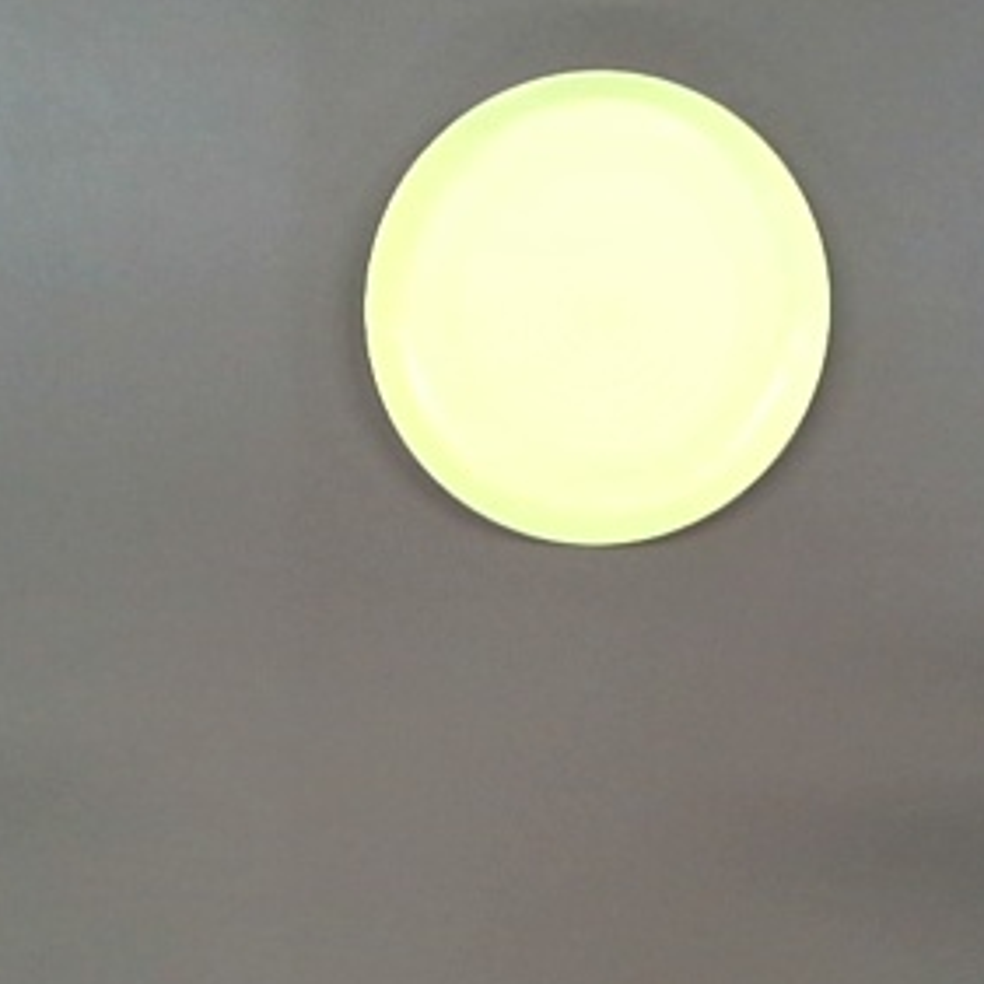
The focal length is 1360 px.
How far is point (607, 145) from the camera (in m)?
0.534
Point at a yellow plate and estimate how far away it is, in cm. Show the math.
Location: (593, 278)
Endpoints: (433, 144), (762, 473)
Apparent size = √((762 − 433)² + (473 − 144)²) = 465 px
Real size ≈ 18.5 cm
Depth = focal length × real size / apparent size = 1360 × 18.5 / 465 = 54.1 cm
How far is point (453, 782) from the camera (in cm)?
59.9
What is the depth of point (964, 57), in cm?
52.9
